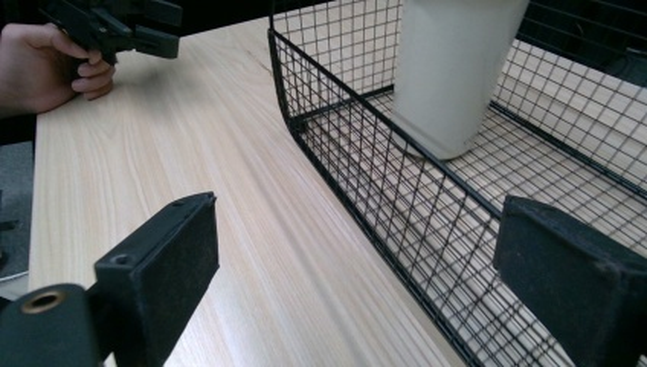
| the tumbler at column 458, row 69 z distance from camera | 22.5 cm |
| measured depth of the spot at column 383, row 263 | 22.8 cm |
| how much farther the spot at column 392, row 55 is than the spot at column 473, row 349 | 25.7 cm |
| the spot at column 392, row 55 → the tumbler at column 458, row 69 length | 23.8 cm |
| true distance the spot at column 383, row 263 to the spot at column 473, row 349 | 7.2 cm |
